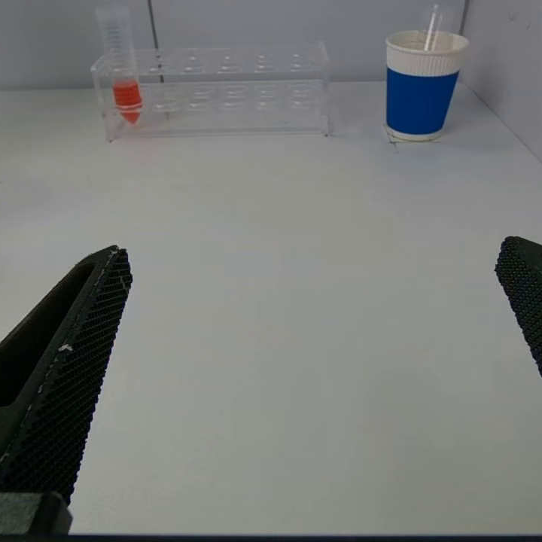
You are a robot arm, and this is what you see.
Input: Okay, and how long is the blue paper cup in inches?
Output: approximately 3.9 inches
Input: With the gripper opened to 2 inches, will the blue paper cup fit between the fingers?
Output: no
Input: If I drew a straight line from the blue paper cup seen at <421, 70> to the test tube seen at <120, 72>, how long would it be in inches?
Output: approximately 11.7 inches
